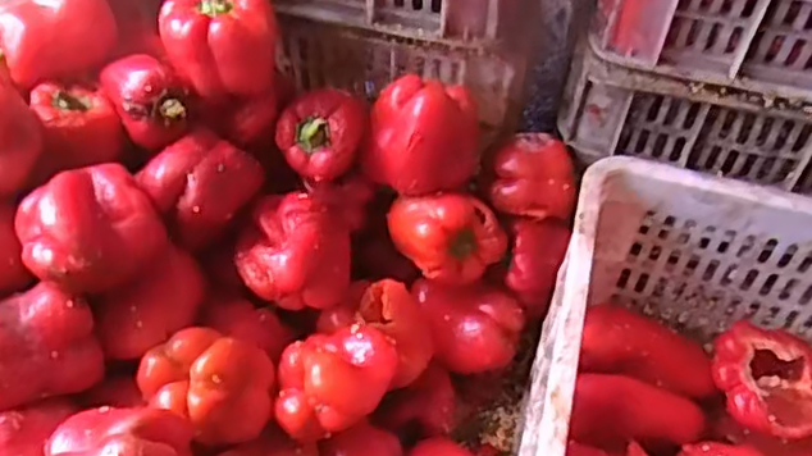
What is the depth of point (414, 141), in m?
0.688
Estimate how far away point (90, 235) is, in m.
0.579
